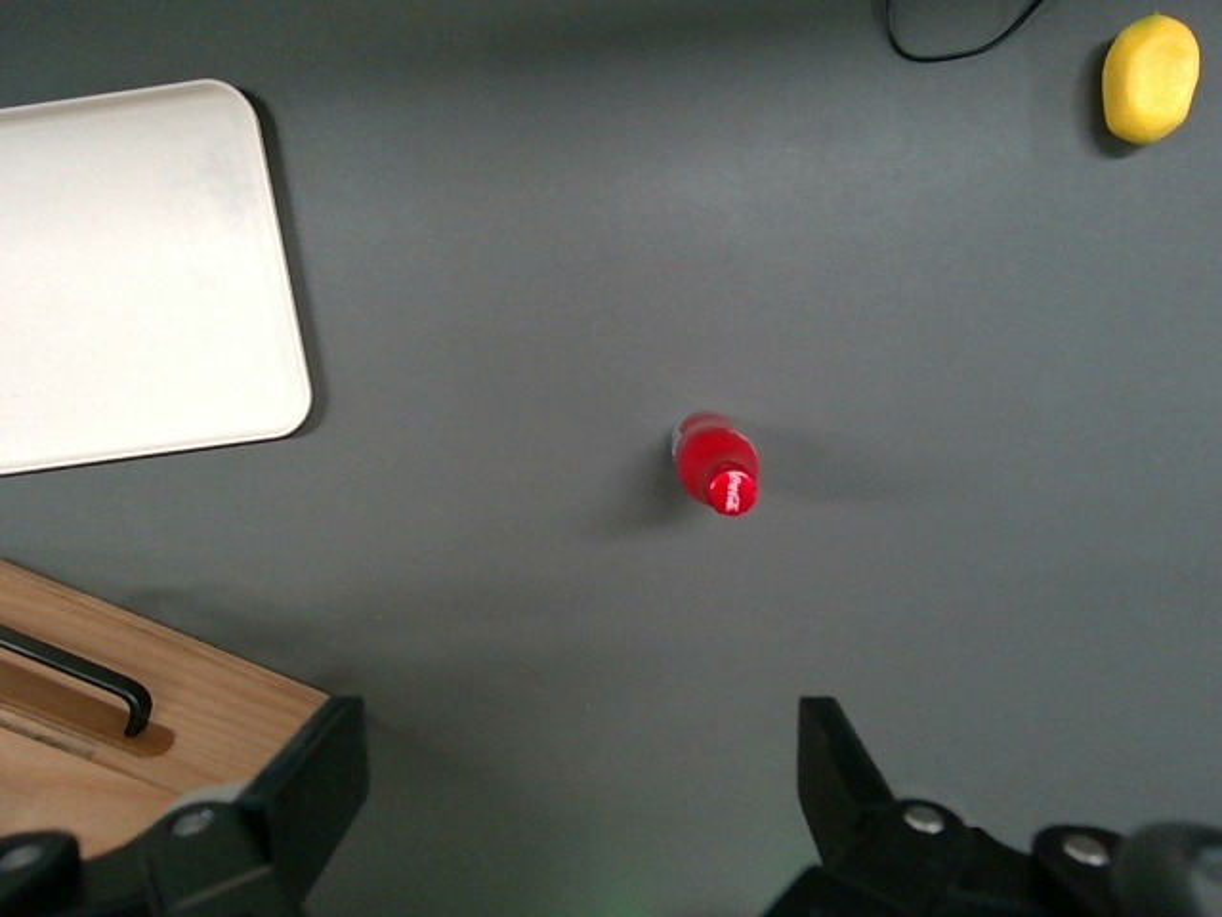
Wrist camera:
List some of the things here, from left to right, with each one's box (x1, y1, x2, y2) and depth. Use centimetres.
- white tray: [0, 80, 311, 474]; 57.4 cm
- red bottle: [672, 413, 758, 516]; 46.1 cm
- yellow lemon: [1102, 13, 1199, 143]; 50.2 cm

